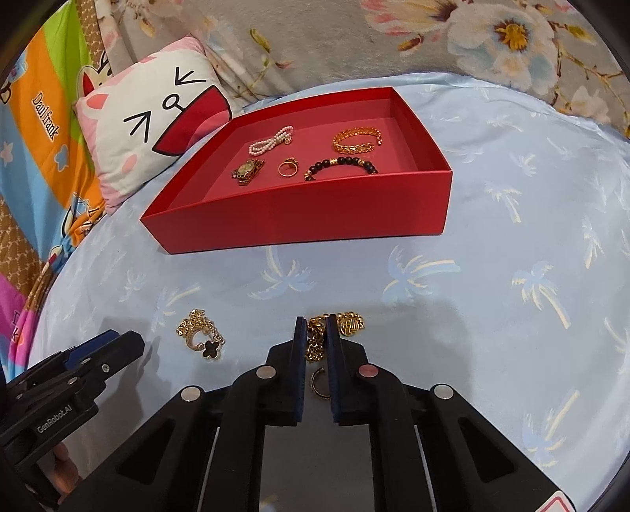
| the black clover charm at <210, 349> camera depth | 13.3 cm. |
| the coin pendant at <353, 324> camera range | 12.5 cm. |
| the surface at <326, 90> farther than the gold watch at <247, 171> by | 13.1 cm. |
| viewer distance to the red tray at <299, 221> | 15.6 cm. |
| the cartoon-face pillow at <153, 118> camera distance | 32.9 cm. |
